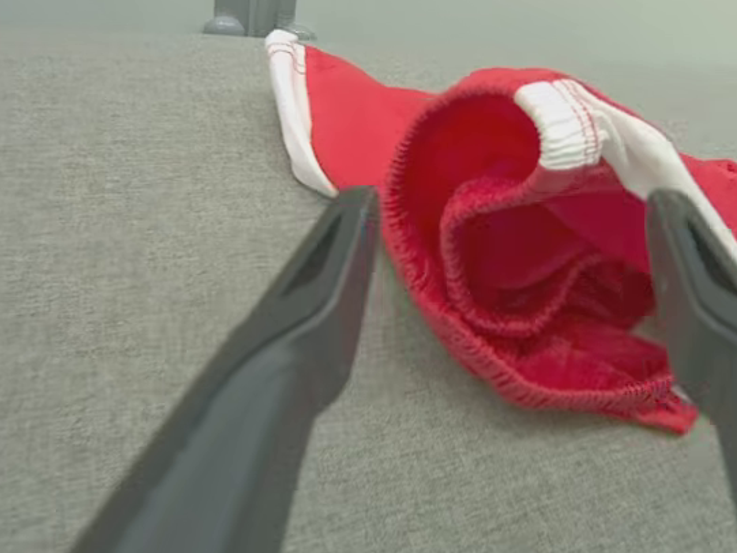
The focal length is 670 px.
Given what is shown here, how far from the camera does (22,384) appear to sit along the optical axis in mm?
203

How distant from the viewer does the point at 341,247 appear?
93mm

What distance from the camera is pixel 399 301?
0.789 feet

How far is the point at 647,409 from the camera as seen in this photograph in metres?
0.21

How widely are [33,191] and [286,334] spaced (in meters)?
0.21

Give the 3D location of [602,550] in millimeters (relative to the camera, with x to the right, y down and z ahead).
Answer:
(66, 77, 191)

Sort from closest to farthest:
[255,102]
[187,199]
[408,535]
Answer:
[408,535] → [187,199] → [255,102]

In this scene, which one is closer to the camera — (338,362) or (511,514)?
(338,362)

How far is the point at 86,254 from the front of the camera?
23.8cm

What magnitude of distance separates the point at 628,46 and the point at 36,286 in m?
0.80

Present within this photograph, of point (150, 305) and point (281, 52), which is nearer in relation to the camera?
point (150, 305)

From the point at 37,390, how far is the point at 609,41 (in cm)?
79.3

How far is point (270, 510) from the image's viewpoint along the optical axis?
7.6cm

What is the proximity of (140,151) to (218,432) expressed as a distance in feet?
0.76

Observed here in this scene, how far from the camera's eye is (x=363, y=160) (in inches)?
10.31

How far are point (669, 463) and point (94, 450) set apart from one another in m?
0.17

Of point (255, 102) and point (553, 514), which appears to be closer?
point (553, 514)

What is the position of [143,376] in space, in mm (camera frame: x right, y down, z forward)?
(-62, 27, 209)

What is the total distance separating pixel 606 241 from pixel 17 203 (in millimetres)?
201

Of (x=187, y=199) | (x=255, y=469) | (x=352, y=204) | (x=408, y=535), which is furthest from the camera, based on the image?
(x=187, y=199)

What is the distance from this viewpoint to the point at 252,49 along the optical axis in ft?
1.26

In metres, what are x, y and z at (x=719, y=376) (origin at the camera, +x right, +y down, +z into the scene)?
(0.041, 0.012, 0.075)

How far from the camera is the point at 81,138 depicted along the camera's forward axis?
0.929 feet
